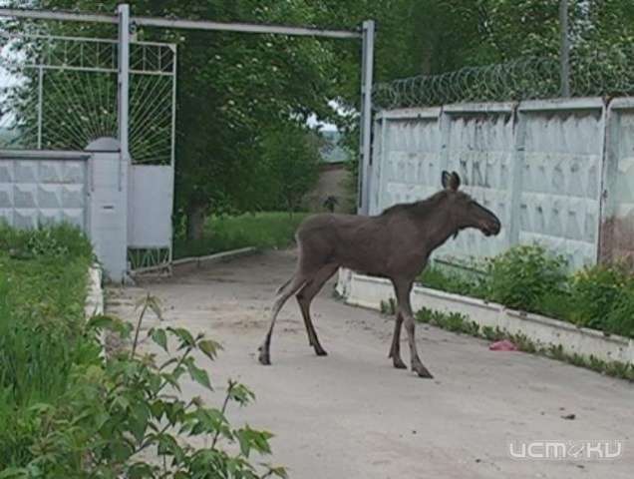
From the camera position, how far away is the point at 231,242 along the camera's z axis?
27547mm

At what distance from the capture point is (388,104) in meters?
18.2

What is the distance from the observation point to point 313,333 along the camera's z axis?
1121 centimetres

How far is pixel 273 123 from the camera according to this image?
24625 mm

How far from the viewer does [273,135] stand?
97.3 feet

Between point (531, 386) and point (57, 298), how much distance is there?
386 centimetres

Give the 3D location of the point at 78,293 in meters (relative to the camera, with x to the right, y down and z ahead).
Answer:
(-1.98, 0.45, 9.94)

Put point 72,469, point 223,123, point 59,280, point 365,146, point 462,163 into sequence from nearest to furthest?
point 72,469 < point 59,280 < point 462,163 < point 365,146 < point 223,123

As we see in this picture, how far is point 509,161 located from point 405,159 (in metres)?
3.10

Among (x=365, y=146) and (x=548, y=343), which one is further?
(x=365, y=146)

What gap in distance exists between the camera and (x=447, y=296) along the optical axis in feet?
44.7

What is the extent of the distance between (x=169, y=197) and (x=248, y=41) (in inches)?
200

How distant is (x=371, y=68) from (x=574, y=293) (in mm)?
8461

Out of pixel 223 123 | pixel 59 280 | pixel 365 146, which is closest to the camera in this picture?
pixel 59 280

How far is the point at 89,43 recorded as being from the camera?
2142cm

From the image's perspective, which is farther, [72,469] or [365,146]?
[365,146]

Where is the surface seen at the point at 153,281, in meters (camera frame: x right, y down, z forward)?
(-2.65, 0.68, 19.34)

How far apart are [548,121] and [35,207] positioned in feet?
28.1

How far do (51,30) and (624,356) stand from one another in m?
16.2

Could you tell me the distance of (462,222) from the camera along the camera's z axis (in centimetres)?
1092

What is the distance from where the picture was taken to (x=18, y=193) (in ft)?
59.2

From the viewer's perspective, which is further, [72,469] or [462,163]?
[462,163]

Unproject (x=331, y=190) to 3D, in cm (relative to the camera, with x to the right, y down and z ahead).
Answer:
(50, -169, 4106)
